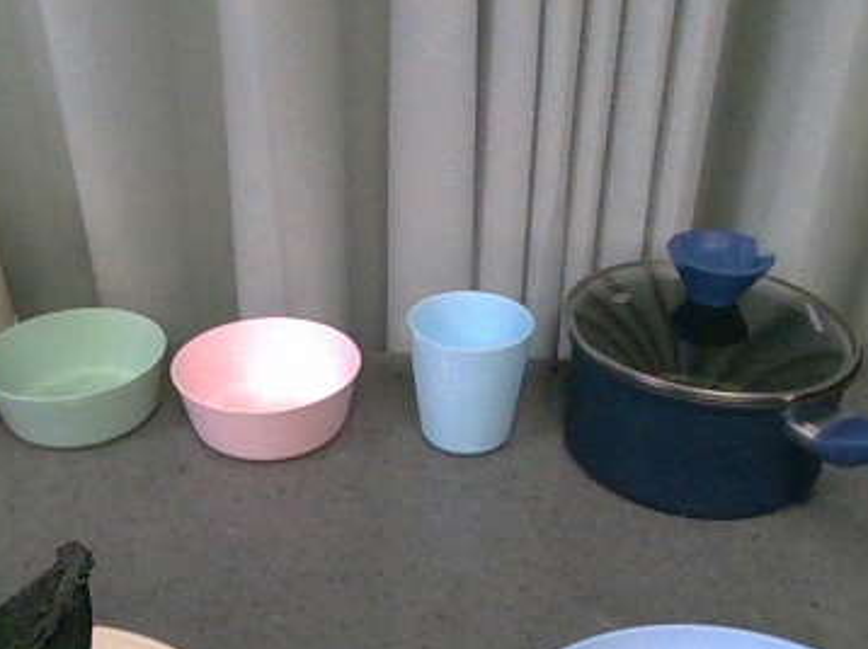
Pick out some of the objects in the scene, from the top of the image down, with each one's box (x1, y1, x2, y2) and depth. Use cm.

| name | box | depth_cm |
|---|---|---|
| light blue cup | [407, 291, 536, 455] | 60.5 |
| pink bowl | [170, 317, 361, 460] | 63.7 |

